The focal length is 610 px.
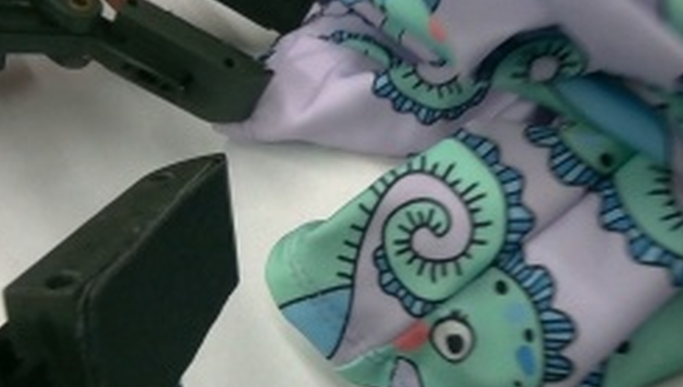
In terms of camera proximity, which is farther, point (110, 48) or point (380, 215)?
point (110, 48)

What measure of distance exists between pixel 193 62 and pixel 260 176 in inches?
1.50

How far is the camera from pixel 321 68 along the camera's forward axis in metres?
0.173

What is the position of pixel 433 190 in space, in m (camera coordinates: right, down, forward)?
(0.019, -0.001, 0.122)

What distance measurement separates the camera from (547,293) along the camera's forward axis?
0.112 metres

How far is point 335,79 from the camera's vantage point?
6.59 inches

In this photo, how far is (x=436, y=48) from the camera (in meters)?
0.138

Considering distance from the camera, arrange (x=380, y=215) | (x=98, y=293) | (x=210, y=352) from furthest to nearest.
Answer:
(x=210, y=352) > (x=380, y=215) > (x=98, y=293)

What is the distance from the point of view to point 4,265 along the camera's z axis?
0.621 ft

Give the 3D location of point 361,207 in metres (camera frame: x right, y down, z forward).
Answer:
(0.005, 0.003, 0.130)

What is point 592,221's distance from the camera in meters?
0.114

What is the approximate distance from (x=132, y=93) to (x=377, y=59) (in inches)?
3.72

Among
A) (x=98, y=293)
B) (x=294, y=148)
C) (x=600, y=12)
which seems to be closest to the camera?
(x=98, y=293)

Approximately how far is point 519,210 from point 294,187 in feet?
0.238

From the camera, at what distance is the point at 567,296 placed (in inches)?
4.34

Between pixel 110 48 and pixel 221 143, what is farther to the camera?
pixel 221 143

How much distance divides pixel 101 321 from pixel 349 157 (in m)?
0.110

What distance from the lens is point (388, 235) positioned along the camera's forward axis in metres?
0.126

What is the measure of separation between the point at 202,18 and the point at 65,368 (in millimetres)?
184

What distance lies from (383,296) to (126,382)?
6.4 cm

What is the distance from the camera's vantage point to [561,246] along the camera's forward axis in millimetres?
114

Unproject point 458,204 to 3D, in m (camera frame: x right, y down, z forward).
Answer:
(0.024, 0.002, 0.120)

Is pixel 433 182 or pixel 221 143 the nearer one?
pixel 433 182
